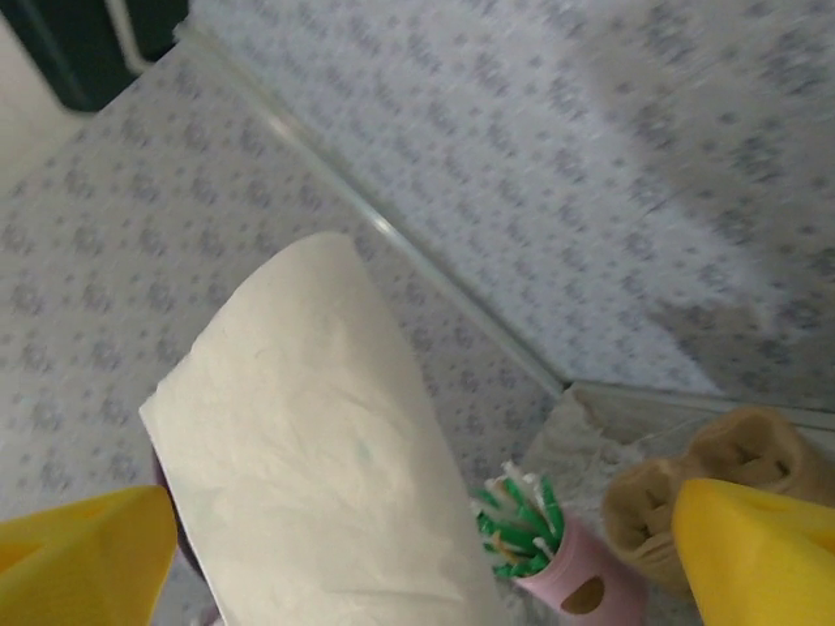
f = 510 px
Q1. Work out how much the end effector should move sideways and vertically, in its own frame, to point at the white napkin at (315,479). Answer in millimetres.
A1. Left by 36 mm, down by 53 mm.

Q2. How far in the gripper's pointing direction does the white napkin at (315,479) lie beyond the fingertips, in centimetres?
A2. Approx. 6.4 cm.

